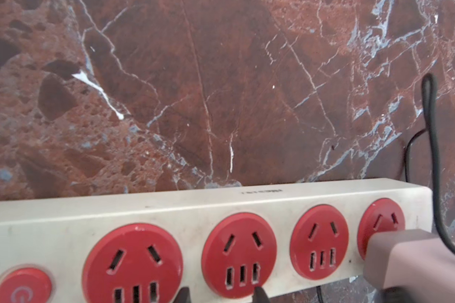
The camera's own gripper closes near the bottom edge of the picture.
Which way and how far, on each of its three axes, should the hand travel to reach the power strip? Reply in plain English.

The fingertips need to go 6.1 cm left, 2.8 cm up and 0.2 cm forward.

